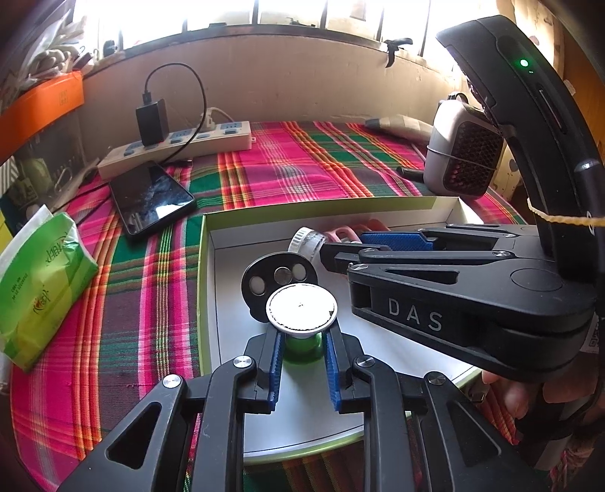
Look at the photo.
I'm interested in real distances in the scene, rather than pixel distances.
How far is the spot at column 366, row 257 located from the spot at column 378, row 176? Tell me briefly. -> Best guess: 0.216 m.
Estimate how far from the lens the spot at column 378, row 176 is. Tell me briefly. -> That's 0.274 m.
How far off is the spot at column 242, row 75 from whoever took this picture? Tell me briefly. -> That's 0.341 m.
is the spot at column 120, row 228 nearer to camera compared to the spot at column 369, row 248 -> Nope
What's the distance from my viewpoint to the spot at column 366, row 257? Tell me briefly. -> Depth: 0.097 m.
